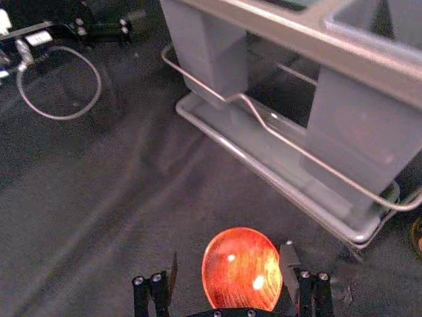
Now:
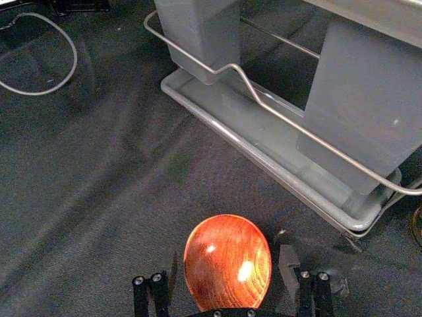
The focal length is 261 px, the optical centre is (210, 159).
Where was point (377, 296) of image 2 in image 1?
[379, 303]
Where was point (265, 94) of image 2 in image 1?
[271, 114]
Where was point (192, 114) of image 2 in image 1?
[204, 134]
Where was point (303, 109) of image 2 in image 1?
[305, 127]
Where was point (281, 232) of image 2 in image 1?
[288, 242]
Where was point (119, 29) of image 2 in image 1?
[137, 56]
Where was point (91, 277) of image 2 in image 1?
[115, 283]
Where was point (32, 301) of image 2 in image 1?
[63, 305]
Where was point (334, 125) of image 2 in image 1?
[331, 147]
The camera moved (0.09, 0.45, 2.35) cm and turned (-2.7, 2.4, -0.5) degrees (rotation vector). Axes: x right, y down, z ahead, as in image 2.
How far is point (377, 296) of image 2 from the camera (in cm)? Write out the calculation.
Match in image 1: (379, 303)
Lens distortion: small
With the camera's turn undone = (379, 303) rotated by (2.7, -2.4, 0.5) degrees = (359, 285)
Shift in x = 359 - 377 = -18 px
Pixels from centre = 359 - 210 = 149 px
Depth = (focal length * move right - pixels from centre * move ahead) / shift = (261 * 0.09 - 149 * 2.35) / (-18) = (23.49 - 350.15) / (-18) = -326.66 / (-18) = 18.1 cm
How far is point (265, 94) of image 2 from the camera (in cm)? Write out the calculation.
Match in image 1: (271, 114)
Lens distortion: small
With the camera's turn undone = (271, 114) rotated by (2.7, -2.4, 0.5) degrees = (261, 102)
Shift in y = 102 - 94 = 8 px, too small to triangulate
Depth ≈ 26.4 cm
